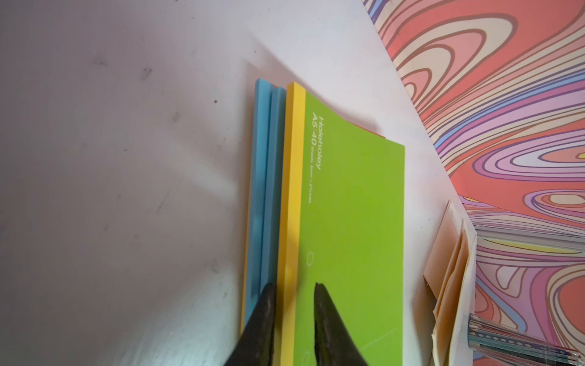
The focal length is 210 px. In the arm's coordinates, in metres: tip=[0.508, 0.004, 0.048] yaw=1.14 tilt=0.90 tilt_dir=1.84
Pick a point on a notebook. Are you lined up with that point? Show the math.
Notebook: at (348, 237)
Where the gripper would land if lowered vertically: (290, 294)
Error right in the picture ≈ 0.051 m
Error up in the picture ≈ 0.018 m
Picture right, in the arm's axes = (cos(yaw), sin(yaw)) = (cos(1.14), sin(1.14)) = (0.418, 0.909)
Picture up, in the arm's axes = (-sin(yaw), cos(yaw)) = (-0.909, 0.418)
Move = error right * picture right + error up * picture up = 0.051 * (0.418, 0.909) + 0.018 * (-0.909, 0.418) = (0.005, 0.054) m
Target = tip + move = (0.508, 0.004) + (0.005, 0.054) = (0.513, 0.058) m
Distance to move = sqrt(0.005^2 + 0.054^2) = 0.054 m
Lined up (within 0.02 m)? 0.054 >= 0.02, so no
